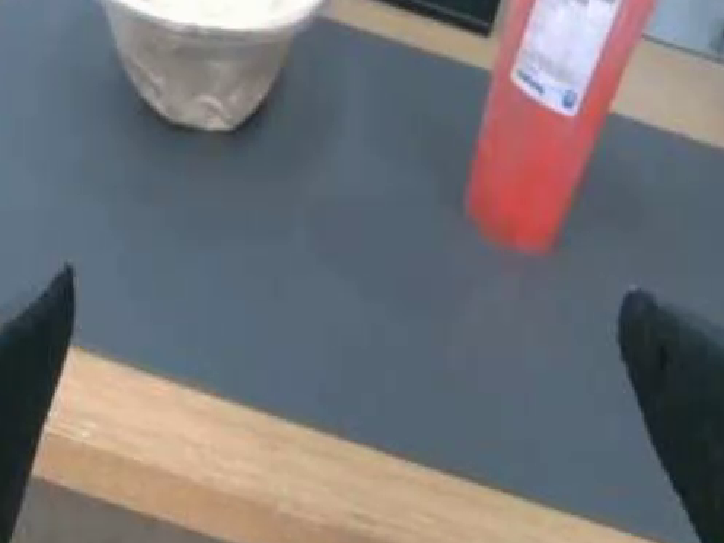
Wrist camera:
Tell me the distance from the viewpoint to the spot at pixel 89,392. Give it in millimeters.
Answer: Its depth is about 261 mm.
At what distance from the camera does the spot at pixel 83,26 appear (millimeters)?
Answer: 467 mm or so.
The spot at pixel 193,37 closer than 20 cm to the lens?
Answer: no
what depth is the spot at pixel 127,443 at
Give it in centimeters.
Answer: 25 cm, roughly.
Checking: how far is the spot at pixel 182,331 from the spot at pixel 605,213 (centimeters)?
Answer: approx 30 cm
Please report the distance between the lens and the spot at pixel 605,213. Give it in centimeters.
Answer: Its depth is about 49 cm.
